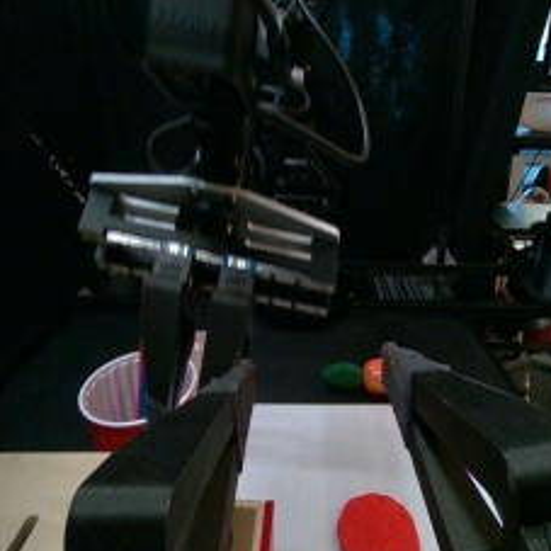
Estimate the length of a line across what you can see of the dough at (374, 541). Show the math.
True span: about 8.0 cm
Edge pixels: (338, 541), (418, 541)
Apparent span = 418 - 338 = 80 px
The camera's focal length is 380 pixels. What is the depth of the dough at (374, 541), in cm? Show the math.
Depth = focal length * true span / apparent span = 380 * 8.0 / 80 = 38.0 cm
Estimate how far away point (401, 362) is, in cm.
12.8
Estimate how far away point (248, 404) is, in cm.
13.9
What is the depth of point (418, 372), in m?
0.116
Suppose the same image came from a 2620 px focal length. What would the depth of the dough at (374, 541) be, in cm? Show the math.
Depth = focal length * true span / apparent span = 2620 * 8.0 / 80 = 262.0 cm
